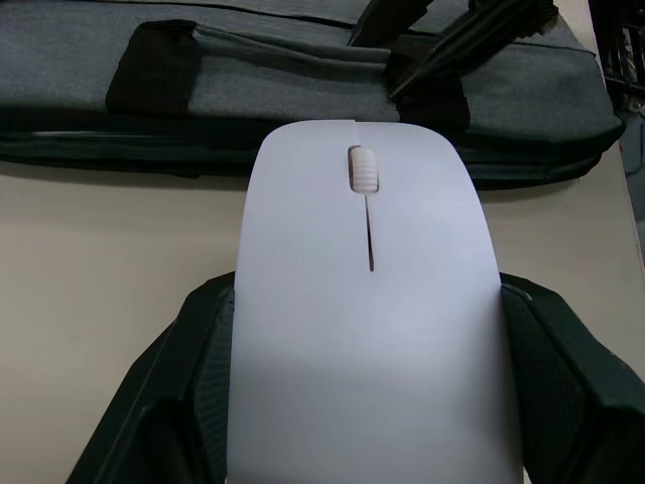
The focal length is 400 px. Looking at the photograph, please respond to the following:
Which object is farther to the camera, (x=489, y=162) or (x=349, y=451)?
(x=489, y=162)

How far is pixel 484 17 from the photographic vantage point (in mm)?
172

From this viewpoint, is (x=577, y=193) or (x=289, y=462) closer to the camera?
(x=289, y=462)

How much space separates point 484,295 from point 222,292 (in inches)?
2.00

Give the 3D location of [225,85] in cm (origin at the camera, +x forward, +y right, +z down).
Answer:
(18.5, -4.6, -7.3)

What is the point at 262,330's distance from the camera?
0.244 feet

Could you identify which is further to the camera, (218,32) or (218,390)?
(218,32)

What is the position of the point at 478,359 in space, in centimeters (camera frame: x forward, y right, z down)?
(7.3, 2.8, 2.1)

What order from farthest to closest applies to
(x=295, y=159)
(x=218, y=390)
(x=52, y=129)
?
1. (x=52, y=129)
2. (x=295, y=159)
3. (x=218, y=390)

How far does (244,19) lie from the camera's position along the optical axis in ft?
0.668

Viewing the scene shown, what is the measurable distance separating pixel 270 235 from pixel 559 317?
0.056 m

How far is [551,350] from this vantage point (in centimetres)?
6.2

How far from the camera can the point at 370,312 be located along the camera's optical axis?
75mm

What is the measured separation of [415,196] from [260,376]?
0.050 metres

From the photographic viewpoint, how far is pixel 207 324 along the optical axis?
67 mm

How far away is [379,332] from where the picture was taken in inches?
2.88

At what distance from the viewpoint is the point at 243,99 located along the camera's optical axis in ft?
0.596

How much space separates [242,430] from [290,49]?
6.90 inches

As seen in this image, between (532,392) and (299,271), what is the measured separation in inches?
1.81

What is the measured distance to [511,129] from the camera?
0.618 ft

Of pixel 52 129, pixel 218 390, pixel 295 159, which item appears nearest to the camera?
pixel 218 390

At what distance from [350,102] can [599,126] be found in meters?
0.128

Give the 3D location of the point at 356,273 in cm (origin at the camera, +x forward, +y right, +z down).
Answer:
(7.9, 0.6, 0.6)
